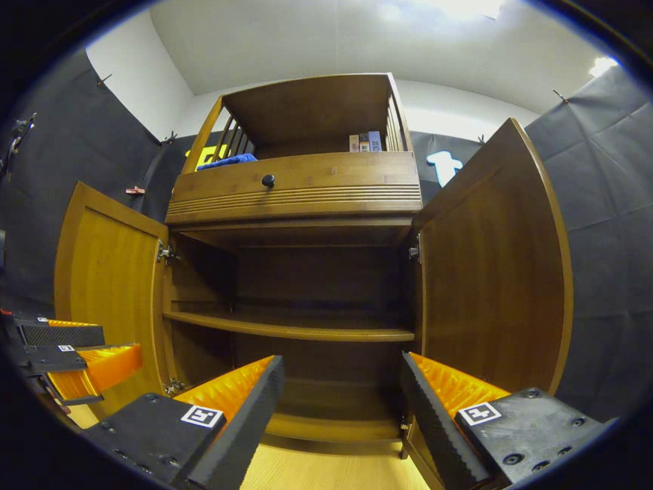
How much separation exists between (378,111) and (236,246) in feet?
2.446

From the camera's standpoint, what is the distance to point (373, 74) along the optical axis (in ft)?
1.913

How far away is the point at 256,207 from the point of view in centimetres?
46.3

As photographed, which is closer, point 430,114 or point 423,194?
point 423,194

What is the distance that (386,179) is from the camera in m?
0.438

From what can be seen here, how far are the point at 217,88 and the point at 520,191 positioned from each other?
2.712 meters

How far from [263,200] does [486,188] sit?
395 millimetres

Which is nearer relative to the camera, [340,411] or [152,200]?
[340,411]

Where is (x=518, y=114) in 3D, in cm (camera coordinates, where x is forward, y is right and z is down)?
(158.3, 200.1, -159.1)

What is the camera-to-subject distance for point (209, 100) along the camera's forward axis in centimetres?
172.3

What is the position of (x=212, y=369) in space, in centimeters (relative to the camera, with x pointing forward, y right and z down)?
(57.3, -34.8, 41.7)

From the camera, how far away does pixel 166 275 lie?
475mm

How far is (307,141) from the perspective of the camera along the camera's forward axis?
96.3 centimetres

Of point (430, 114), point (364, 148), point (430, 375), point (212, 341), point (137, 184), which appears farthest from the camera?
point (430, 114)

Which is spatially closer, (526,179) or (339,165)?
(526,179)

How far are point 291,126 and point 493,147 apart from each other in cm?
88.0

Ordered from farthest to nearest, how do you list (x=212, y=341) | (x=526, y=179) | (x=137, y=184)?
(x=137, y=184)
(x=212, y=341)
(x=526, y=179)

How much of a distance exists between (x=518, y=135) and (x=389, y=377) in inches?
30.65

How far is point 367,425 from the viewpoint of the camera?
1.376ft

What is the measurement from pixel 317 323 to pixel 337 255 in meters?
0.290

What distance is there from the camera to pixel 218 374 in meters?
0.599

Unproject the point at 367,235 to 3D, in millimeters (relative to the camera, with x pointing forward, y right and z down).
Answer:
(549, 95, -25)

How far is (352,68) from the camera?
166.1cm
